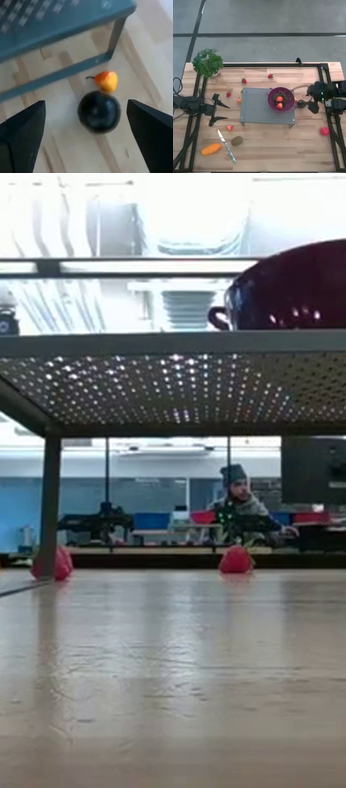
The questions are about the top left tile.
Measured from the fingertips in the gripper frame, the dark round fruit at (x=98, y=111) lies 19 mm to the right, 51 mm down and 84 mm forward.
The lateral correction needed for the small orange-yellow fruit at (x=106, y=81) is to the right.
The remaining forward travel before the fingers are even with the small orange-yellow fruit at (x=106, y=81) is 121 mm.
